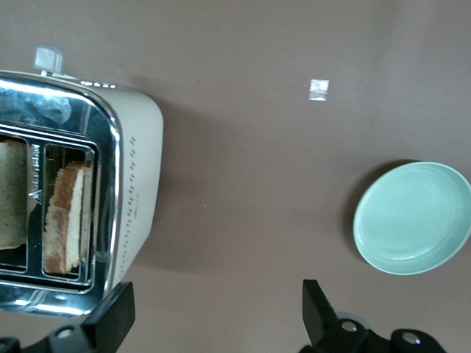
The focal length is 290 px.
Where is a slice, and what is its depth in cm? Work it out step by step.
Position in the image: (62, 257)
Opposite edges: (62, 272), (67, 165)
Size in pixels = √((67 − 62)² + (272 − 165)²) = 107 px
Actual size ≈ 9.5 cm
Depth = focal length × actual size / size in pixels = 290 × 9.5 / 107 = 25.7 cm
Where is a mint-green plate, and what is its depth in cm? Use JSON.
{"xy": [413, 220], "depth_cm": 47.5}
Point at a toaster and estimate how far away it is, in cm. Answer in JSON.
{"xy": [81, 141], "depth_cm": 25.2}
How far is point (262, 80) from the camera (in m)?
0.418
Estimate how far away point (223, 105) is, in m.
0.426
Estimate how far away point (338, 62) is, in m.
0.413
